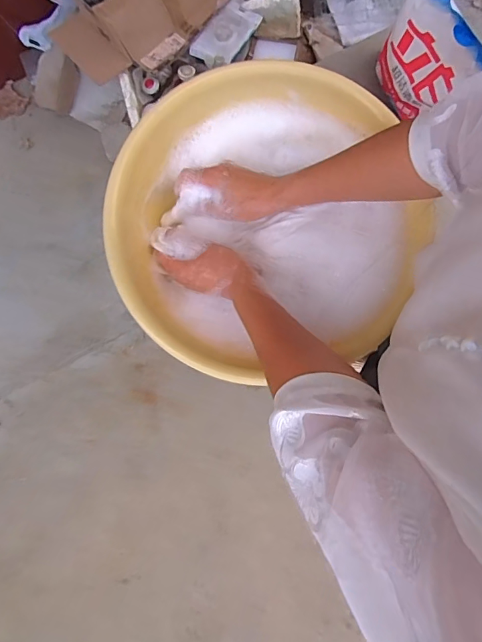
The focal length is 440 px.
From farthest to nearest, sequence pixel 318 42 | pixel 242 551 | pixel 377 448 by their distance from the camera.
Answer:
pixel 242 551
pixel 318 42
pixel 377 448

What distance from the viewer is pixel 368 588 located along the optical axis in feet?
0.96

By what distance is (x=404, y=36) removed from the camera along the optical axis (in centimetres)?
81.7

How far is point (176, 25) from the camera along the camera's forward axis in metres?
1.20

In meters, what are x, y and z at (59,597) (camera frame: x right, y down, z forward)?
(-0.535, 0.824, 1.555)

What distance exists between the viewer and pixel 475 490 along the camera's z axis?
8.37 inches

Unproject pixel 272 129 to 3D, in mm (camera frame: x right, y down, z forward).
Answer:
(43, -264, 576)

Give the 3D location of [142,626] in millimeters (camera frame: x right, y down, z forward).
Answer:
(-278, 906, 1516)

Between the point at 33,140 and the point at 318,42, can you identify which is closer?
the point at 318,42

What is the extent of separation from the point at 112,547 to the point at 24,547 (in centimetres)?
26.4

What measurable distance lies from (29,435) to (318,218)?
1.38m

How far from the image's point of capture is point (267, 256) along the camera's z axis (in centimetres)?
56.6

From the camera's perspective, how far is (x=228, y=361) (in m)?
0.53

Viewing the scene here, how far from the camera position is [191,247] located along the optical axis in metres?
0.56

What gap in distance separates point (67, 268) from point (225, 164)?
3.926 feet

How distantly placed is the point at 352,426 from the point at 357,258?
222 mm

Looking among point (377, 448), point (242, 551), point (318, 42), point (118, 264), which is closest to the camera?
point (377, 448)

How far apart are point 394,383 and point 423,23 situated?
805mm

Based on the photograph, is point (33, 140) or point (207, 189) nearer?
point (207, 189)

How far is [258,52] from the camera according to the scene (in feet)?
3.80

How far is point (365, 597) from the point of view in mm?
293

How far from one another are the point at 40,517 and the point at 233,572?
623 millimetres

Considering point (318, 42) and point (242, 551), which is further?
point (242, 551)
